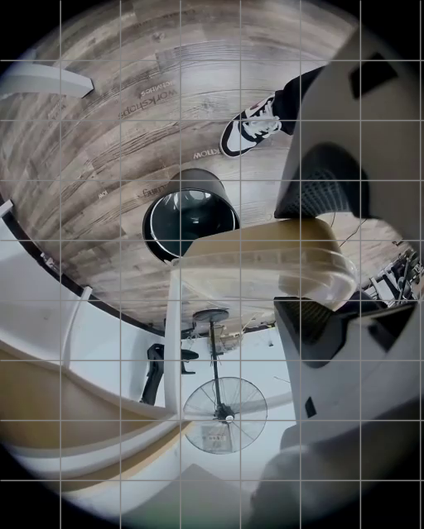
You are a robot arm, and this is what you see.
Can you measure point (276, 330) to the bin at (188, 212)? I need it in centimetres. 282.8 cm
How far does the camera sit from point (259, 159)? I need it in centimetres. 39.5 cm
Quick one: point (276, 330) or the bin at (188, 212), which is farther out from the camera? point (276, 330)
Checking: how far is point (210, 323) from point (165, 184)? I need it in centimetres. 154.4 cm
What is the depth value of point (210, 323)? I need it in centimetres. 152.9 cm
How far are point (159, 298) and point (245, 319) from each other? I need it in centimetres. 140.5 cm
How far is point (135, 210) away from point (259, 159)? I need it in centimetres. 56.9 cm
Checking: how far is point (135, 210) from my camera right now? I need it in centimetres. 50.4 cm
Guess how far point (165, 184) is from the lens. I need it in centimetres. 44.3 cm
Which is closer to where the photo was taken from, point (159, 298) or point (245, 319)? point (159, 298)
